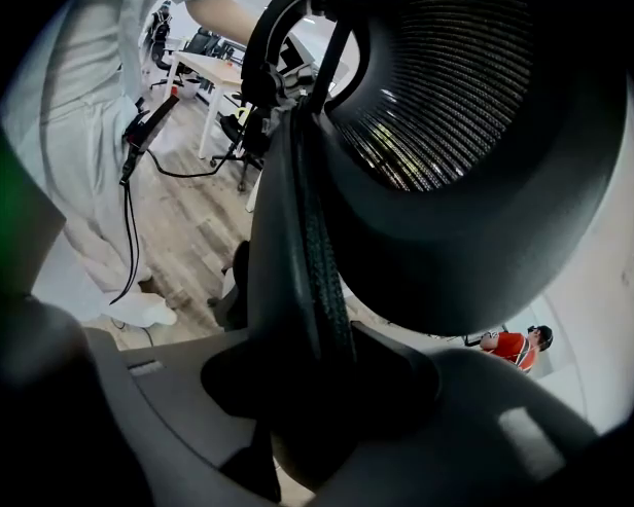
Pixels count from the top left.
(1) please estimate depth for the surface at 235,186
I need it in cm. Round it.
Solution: 126 cm.
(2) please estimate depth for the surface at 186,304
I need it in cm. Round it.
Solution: 73 cm.
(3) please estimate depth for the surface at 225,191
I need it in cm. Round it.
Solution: 118 cm.
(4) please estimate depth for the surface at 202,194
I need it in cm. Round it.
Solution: 103 cm.
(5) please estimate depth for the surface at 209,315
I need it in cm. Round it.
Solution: 78 cm.
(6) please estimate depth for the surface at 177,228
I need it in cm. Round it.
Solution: 84 cm.
